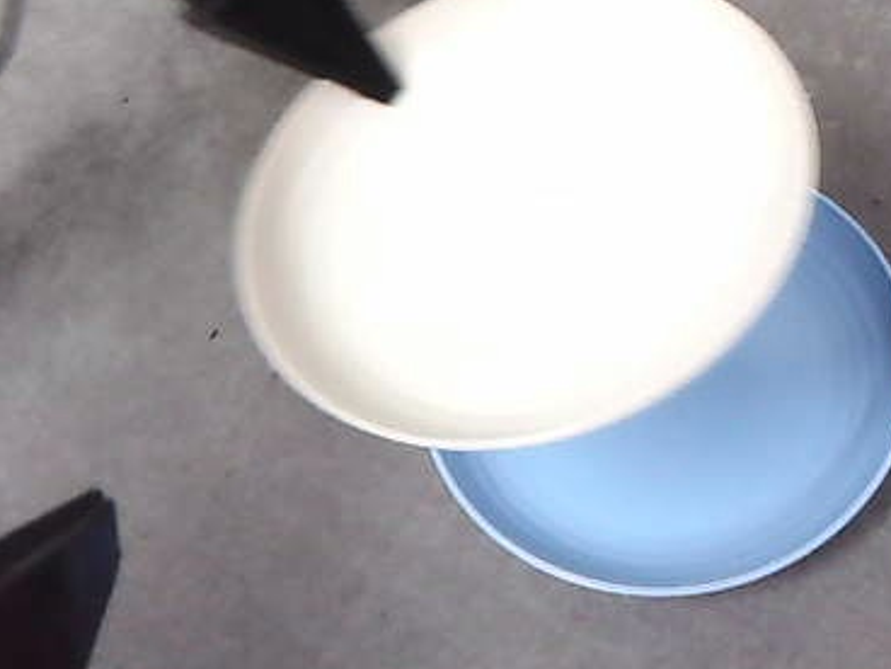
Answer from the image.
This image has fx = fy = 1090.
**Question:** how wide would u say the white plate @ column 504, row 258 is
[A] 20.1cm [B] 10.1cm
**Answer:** [A]

